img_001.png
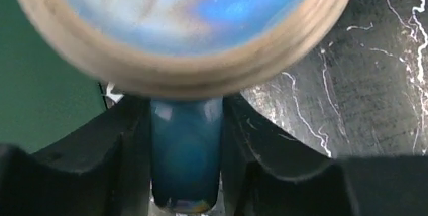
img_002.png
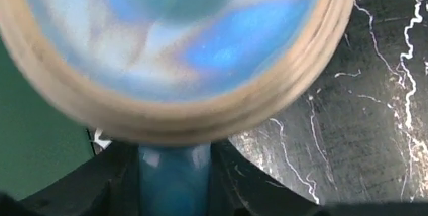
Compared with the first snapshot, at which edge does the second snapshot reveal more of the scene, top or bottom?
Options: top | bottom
top
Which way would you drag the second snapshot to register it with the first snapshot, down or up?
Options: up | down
up
